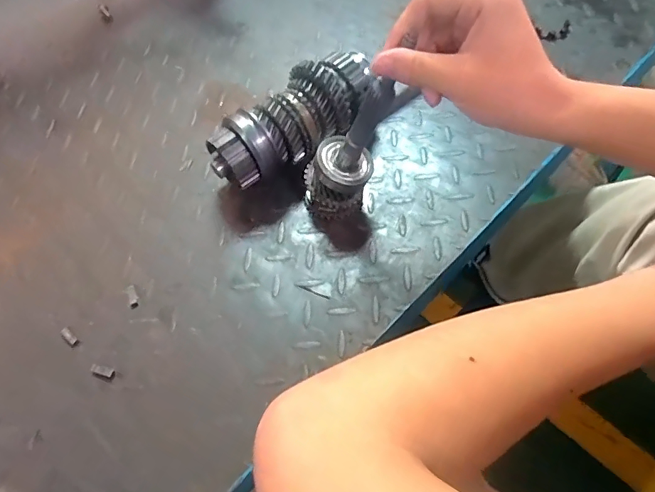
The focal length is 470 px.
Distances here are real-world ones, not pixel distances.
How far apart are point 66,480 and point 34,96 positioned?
459 mm

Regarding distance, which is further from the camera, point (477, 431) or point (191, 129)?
point (191, 129)

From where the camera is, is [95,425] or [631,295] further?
[95,425]

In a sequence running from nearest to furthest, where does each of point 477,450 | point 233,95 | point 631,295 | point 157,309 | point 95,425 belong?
1. point 477,450
2. point 631,295
3. point 95,425
4. point 157,309
5. point 233,95

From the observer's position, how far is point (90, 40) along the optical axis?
2.069ft

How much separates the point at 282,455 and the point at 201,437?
0.505 ft

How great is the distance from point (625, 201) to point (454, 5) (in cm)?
26.4

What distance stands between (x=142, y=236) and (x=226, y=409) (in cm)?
18.6

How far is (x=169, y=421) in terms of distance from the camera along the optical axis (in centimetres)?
34.2

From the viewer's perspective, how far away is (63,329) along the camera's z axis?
0.387 m

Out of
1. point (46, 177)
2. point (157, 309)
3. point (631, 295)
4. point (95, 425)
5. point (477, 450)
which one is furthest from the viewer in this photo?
point (46, 177)

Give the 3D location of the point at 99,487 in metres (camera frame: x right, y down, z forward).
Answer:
(-0.156, 0.165, 0.321)

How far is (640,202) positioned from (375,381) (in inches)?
12.79

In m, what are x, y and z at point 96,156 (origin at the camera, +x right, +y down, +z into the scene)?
(-0.244, -0.095, 0.496)

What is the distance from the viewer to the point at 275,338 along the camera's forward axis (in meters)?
0.376

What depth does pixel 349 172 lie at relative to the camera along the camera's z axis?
402 millimetres

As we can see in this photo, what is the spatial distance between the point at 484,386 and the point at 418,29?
0.723 feet

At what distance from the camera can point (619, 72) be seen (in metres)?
0.522

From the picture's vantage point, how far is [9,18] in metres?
0.656

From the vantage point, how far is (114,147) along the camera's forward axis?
1.650 feet

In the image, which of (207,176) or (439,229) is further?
(207,176)

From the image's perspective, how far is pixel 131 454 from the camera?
12.98 inches

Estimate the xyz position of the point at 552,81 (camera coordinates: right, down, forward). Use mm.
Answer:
(138, -101, 287)
